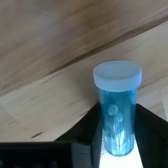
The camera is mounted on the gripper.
In this image, the depth of the spot at 108,22 is roughly 8.2 cm.
Of the spot at 114,77 and the spot at 164,110, nearest the camera position is the spot at 114,77.
Relative to the camera, the blue bottle @ 116,112 sits at a depth of 8.8 cm.
The spot at 74,20 lies at roughly 8.1 cm from the camera.
The camera sees the spot at 120,114 at a depth of 8.8 cm.
Looking through the camera, the spot at 154,60 is about 9.3 cm away.
From the lens, the spot at 134,96 is about 8.8 cm away.
